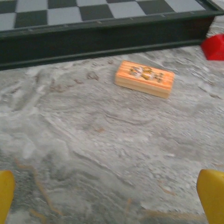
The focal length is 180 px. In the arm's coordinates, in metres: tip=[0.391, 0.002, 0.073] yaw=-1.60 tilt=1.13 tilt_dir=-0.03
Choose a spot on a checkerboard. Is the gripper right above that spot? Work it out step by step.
Checkerboard: pixel (67, 28)
Spot straight below the gripper: (104, 206)
Error right in the picture ≈ -0.042 m
Error up in the picture ≈ 0.175 m
Picture right, in the arm's axes = (cos(yaw), sin(yaw)) = (cos(-1.60), sin(-1.60)) = (-0.029, -1.000)
Picture up, in the arm's axes = (-sin(yaw), cos(yaw)) = (1.000, -0.029)
Move = error right · picture right + error up · picture up = -0.042 · (-0.029, -1.000) + 0.175 · (1.000, -0.029) = (0.176, 0.037) m
Goal = tip + move = (0.391, 0.002) + (0.176, 0.037) = (0.567, 0.039) m
Length of the move = √(0.176² + 0.037²) = 0.180 m
Lined up (within 0.02 m)? 0.180 ≥ 0.02, so no
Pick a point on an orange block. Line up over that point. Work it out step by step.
Orange block: pixel (144, 78)
Spot straight below the gripper: (104, 206)
Error right in the picture ≈ 0.043 m
Error up in the picture ≈ 0.121 m
Picture right, in the arm's axes = (cos(yaw), sin(yaw)) = (cos(-1.60), sin(-1.60)) = (-0.029, -1.000)
Picture up, in the arm's axes = (-sin(yaw), cos(yaw)) = (1.000, -0.029)
Move = error right · picture right + error up · picture up = 0.043 · (-0.029, -1.000) + 0.121 · (1.000, -0.029) = (0.120, -0.047) m
Goal = tip + move = (0.391, 0.002) + (0.120, -0.047) = (0.511, -0.045) m
Length of the move = √(0.120² + (-0.047)²) = 0.129 m
Lined up before the move (within 0.02 m)? 0.129 ≥ 0.02, so no
